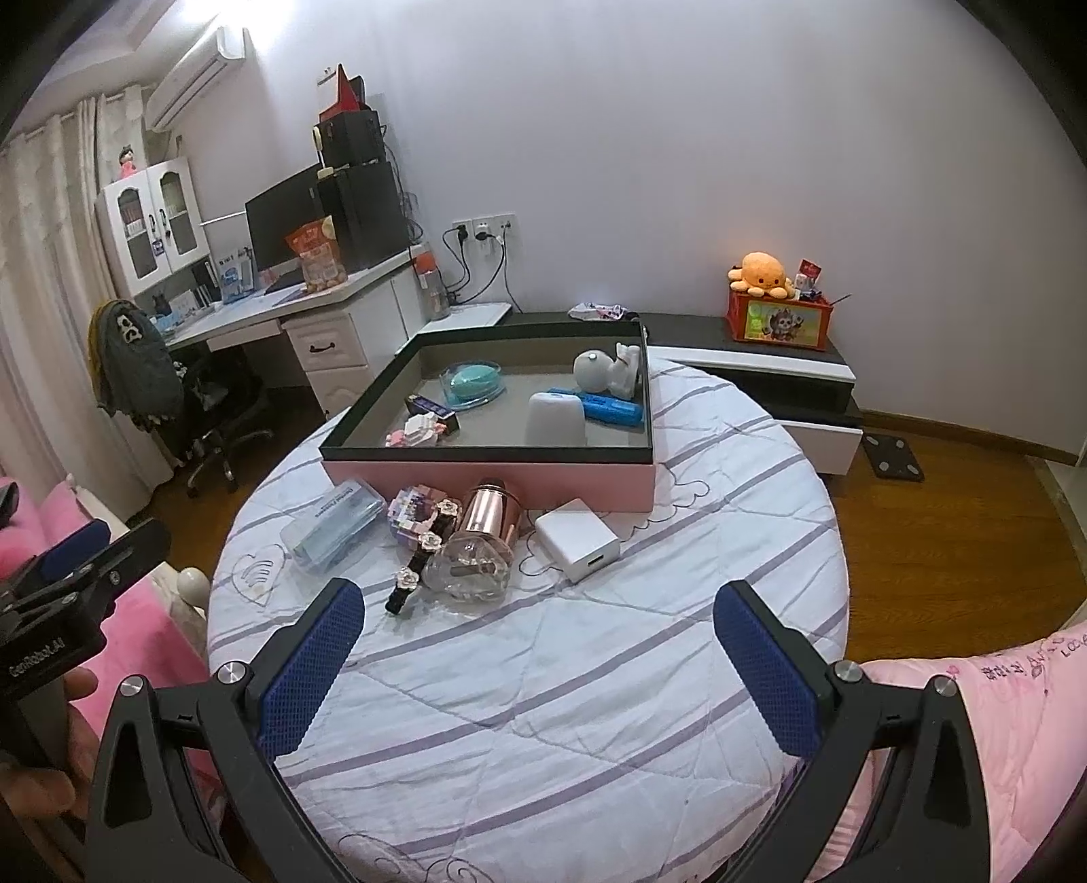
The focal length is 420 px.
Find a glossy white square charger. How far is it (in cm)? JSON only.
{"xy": [578, 541], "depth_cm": 27.3}
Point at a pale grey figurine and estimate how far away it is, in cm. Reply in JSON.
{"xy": [605, 371], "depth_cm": 40.8}
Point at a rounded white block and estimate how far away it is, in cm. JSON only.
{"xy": [556, 420], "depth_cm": 33.2}
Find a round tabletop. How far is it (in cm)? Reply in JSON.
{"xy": [612, 680], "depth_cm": 21.2}
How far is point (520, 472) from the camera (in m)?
0.302
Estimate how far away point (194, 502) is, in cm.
157.0
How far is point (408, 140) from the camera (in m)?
1.142
